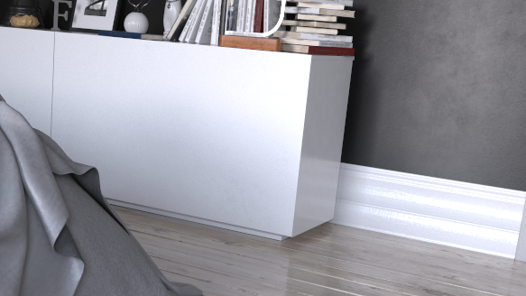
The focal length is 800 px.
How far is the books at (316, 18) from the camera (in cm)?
393.8
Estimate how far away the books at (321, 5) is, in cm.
394.5
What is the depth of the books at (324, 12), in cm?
393.3
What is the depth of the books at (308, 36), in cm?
395.3
